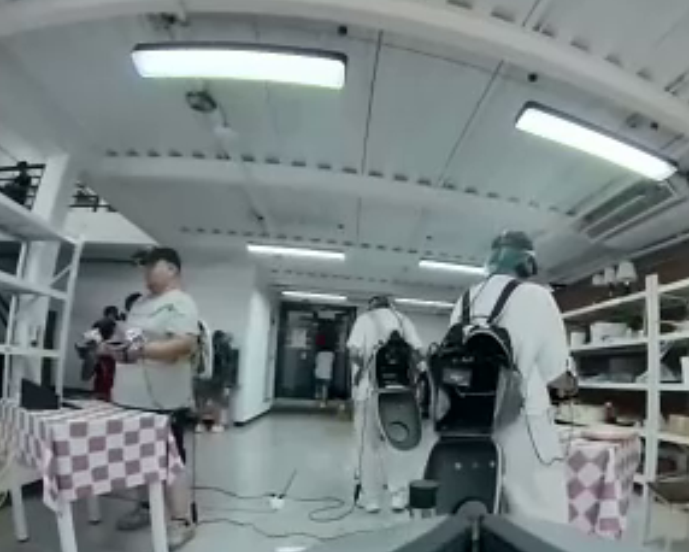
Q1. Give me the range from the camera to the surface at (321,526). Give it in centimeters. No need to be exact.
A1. The depth is 217 cm.

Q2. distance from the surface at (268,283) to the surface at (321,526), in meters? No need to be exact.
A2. About 4.27 m.

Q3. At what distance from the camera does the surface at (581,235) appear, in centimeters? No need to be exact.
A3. The depth is 336 cm.

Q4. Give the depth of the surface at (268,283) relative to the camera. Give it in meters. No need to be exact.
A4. Its depth is about 6.04 m.

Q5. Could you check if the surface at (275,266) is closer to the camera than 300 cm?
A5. No.

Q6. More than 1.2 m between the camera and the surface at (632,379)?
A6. Yes.

